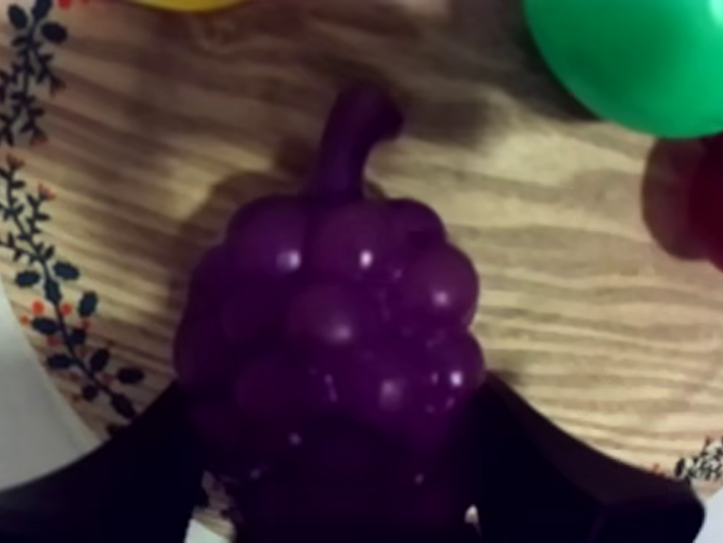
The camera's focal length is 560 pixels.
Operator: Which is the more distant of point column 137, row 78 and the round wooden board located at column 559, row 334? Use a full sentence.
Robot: Between point column 137, row 78 and the round wooden board located at column 559, row 334, the greater distance from the camera belongs to the round wooden board located at column 559, row 334.
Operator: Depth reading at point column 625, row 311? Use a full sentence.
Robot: The distance between the camera and point column 625, row 311 comes out to 16.5 centimeters.
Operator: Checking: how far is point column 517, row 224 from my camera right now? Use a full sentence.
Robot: Seen from the camera, point column 517, row 224 lies at a depth of 15.3 centimeters.
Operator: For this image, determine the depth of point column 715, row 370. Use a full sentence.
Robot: The depth of point column 715, row 370 is 17.2 centimeters.
